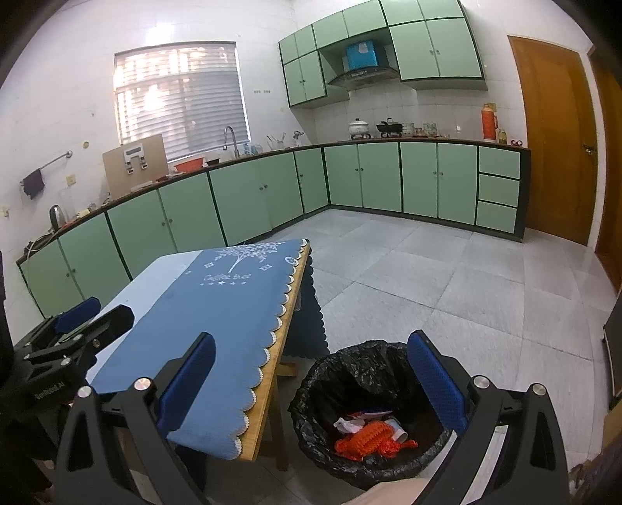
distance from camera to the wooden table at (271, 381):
0.29 m
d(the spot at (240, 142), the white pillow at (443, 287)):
white pillow not found
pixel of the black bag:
(350, 373)
